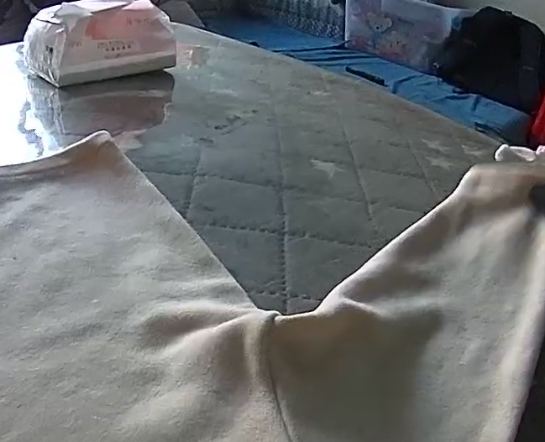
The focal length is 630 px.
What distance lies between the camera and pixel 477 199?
1.143ft

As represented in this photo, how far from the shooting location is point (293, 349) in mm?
219

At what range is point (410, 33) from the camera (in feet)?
6.84

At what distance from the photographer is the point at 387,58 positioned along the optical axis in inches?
85.42

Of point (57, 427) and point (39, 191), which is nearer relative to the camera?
point (57, 427)

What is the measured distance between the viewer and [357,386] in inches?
8.68

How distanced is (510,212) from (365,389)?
17.5 centimetres

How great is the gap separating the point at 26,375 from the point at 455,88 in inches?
77.01

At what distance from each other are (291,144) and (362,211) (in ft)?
0.33

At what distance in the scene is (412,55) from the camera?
6.897 feet

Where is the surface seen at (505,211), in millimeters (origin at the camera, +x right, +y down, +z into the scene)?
(135, -9, 346)

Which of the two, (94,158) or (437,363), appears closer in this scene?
(437,363)

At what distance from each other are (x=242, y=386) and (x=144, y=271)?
0.09 meters

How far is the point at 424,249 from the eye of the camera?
313mm

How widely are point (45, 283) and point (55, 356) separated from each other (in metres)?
0.05

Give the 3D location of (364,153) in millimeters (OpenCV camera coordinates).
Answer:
(69, -52, 469)

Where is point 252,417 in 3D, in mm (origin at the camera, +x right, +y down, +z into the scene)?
(-6, 64, 198)

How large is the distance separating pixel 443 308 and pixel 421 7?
1.97m

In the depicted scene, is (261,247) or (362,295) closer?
(362,295)

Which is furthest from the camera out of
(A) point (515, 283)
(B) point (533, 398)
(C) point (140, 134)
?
(C) point (140, 134)

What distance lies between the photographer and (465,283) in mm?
298

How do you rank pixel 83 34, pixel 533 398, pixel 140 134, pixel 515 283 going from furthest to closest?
pixel 83 34, pixel 140 134, pixel 515 283, pixel 533 398

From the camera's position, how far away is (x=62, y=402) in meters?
0.20
